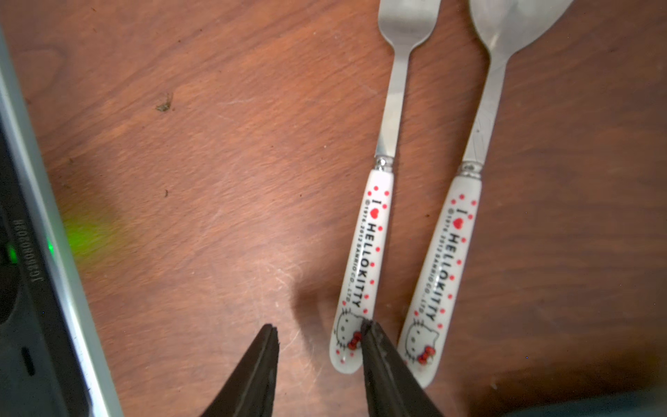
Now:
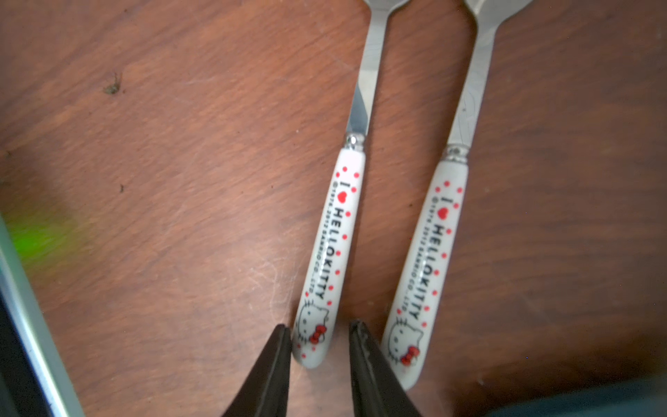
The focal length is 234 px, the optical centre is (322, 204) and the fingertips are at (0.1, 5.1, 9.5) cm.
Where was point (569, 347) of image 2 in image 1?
[580, 356]
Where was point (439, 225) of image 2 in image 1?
[455, 234]
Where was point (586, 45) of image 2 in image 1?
[591, 74]
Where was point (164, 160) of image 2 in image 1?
[205, 169]
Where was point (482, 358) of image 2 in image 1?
[495, 362]
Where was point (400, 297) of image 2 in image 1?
[417, 300]
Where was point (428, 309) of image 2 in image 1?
[444, 312]
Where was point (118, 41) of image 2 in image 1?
[172, 67]
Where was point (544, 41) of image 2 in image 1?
[552, 71]
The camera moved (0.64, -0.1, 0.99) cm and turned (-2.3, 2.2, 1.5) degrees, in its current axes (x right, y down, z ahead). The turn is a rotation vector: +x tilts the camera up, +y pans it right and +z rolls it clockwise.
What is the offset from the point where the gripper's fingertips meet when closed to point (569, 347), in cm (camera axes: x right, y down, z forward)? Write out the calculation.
Match in image 1: (580, 356)
Lens distortion: small
Without the rotation = (580, 356) rotated by (2.3, -2.2, -1.5) degrees = (559, 331)
Disparity in y = 331 - 347 = -16 px
Pixels from centre = 331 - 204 = 127 px
Depth = (focal length · move down - pixels from centre · move ahead) / disparity = (234 · (-0.1) - 127 · 0.99) / (-16) = (-23.4 - 125.73) / (-16) = -149.13 / (-16) = 9.3 cm
Right of the camera ≈ 9.9 cm
Down from the camera ≈ 5.3 cm
Offset = (right, down, depth) - fingertips = (9.9, 5.3, 9.3) - (0.1, 5.1, 9.5) = (9.8, 0.2, -0.2) cm
Between the fingers? no
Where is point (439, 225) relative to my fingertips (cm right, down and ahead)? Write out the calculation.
Match in image 1: (455, 234)
Lens distortion: small
Without the rotation = (455, 234) rotated by (2.3, -2.2, -1.5) degrees = (443, 221)
Disparity in x = 443 - 439 = 4 px, too small to triangulate
Estimated depth ≈ 8.0 cm
Right of the camera = (x - centre x) · depth / focal length = (439 - 322) · 8.0 / 234 = 4.0 cm
Down from the camera = (y - centre y) · depth / focal length = (225 - 204) · 8.0 / 234 = 0.7 cm
Offset = (right, down, depth) - fingertips = (4.0, 0.7, 8.0) - (0.1, 5.1, 9.5) = (3.9, -4.4, -1.5) cm
Between the fingers? no
